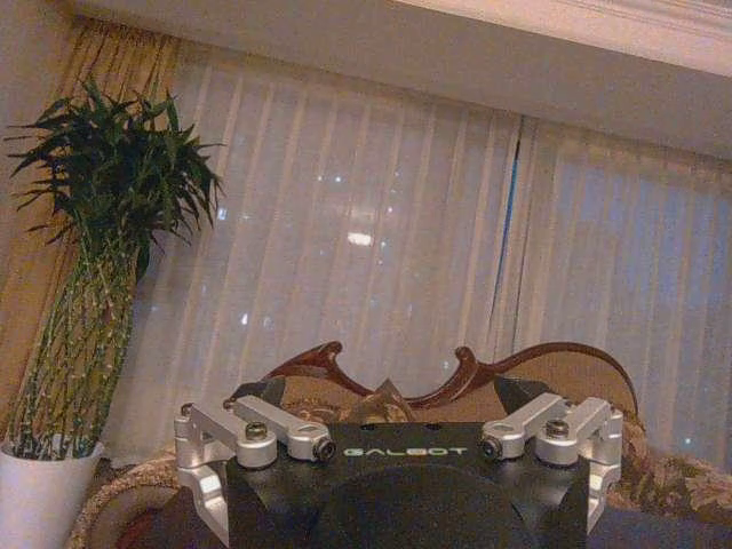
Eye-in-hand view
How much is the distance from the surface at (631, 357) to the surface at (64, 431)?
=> 290.1 cm
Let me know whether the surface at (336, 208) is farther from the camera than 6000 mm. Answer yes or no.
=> no
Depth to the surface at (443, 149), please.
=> 268.2 cm
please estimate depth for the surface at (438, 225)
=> 263.9 cm
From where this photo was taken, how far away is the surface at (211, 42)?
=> 244.7 cm
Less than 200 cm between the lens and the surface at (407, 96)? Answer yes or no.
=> no
